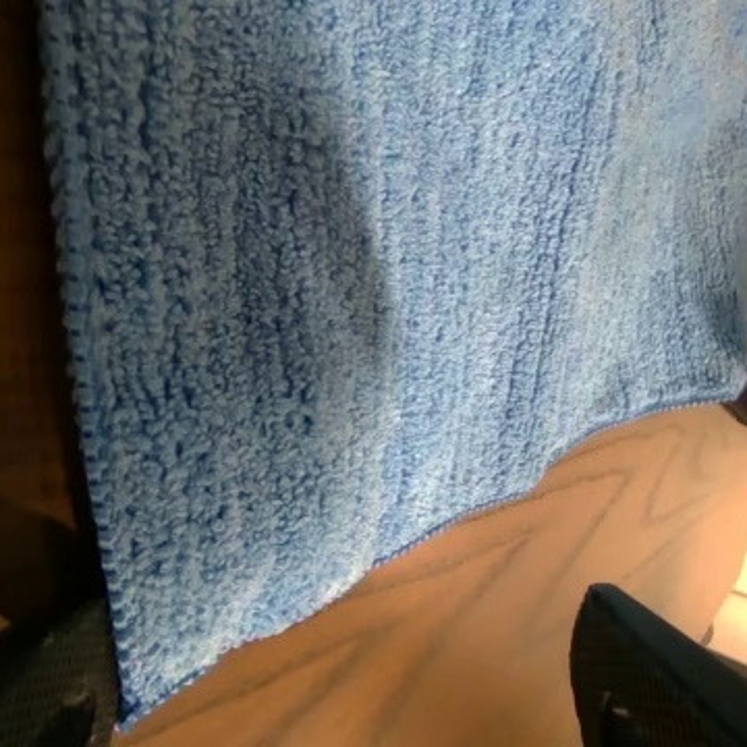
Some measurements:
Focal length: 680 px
finger alignment to the ribbed blue cloth at <405, 206> (inches; use signs: + is left and down): (0, -2)
axial distance tip to the ribbed blue cloth at <405, 206> (inches): 2
